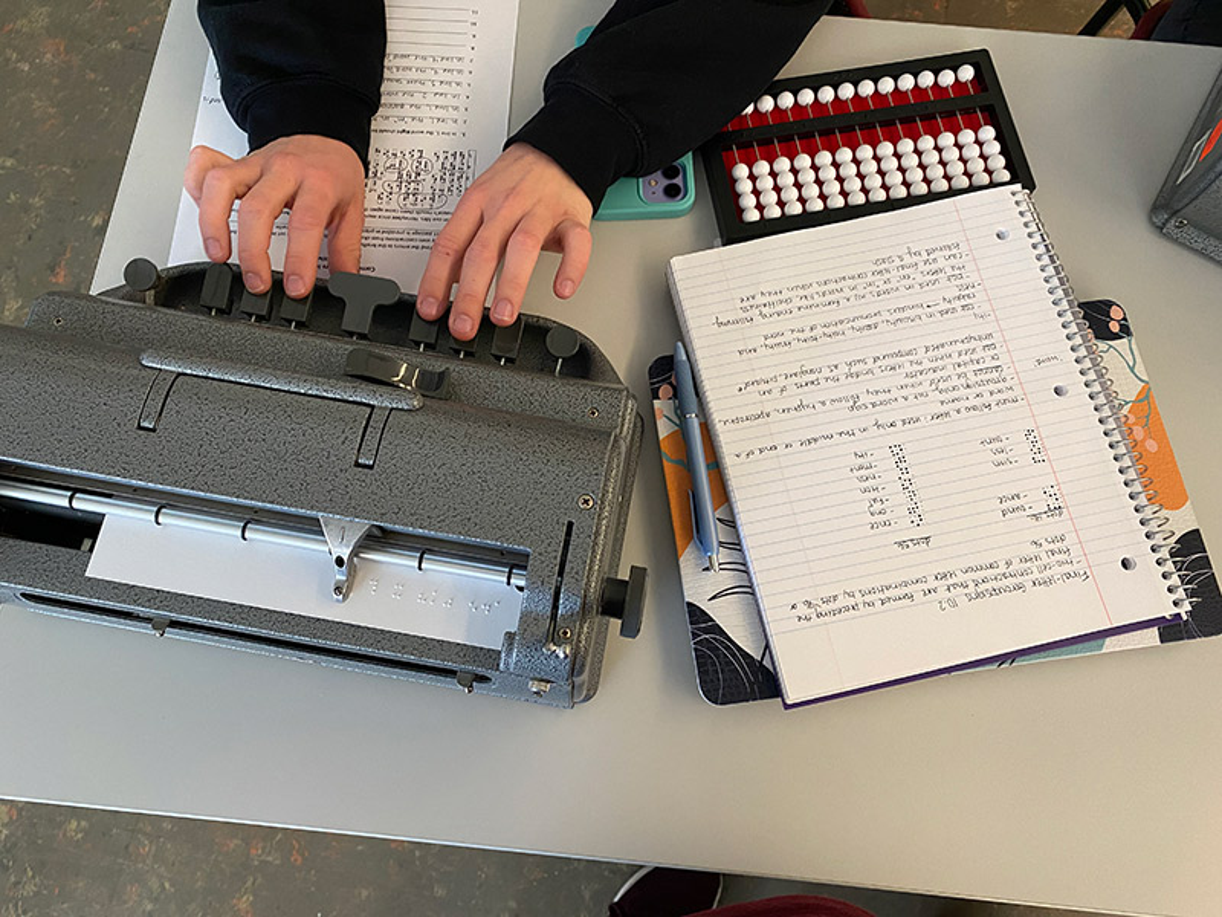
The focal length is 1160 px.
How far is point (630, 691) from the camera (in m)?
0.691
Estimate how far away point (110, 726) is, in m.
0.684
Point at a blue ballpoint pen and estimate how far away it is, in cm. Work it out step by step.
Location: (697, 457)
Edge pixels: (678, 344), (712, 570)
Size in pixels = √((712 − 678)² + (570 − 344)²) = 229 px
Actual size ≈ 13.7 cm
Distance from the camera = focal length × actual size / size in pixels = 1160 × 13.7 / 229 = 69.4 cm
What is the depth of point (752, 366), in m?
0.722
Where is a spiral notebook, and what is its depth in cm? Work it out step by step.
Location: (921, 445)
Edge pixels: (788, 234), (1045, 647)
Size in pixels = √((1045 − 788)² + (647 − 234)²) = 486 px
Actual size ≈ 29.4 cm
Distance from the camera = focal length × actual size / size in pixels = 1160 × 29.4 / 486 = 70.2 cm
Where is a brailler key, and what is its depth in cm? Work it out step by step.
Location: (361, 298)
Edge pixels: (344, 306), (396, 283)
Size in pixels = √((396 − 344)² + (306 − 283)²) = 57 px
Actual size ≈ 3.3 cm
Distance from the camera = focal length × actual size / size in pixels = 1160 × 3.3 / 57 = 67.2 cm
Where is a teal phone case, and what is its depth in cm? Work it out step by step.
Location: (639, 188)
Edge pixels: (578, 32), (660, 219)
Size in pixels = √((660 − 578)² + (219 − 32)²) = 204 px
Actual size ≈ 13.7 cm
Distance from the camera = focal length × actual size / size in pixels = 1160 × 13.7 / 204 = 77.9 cm
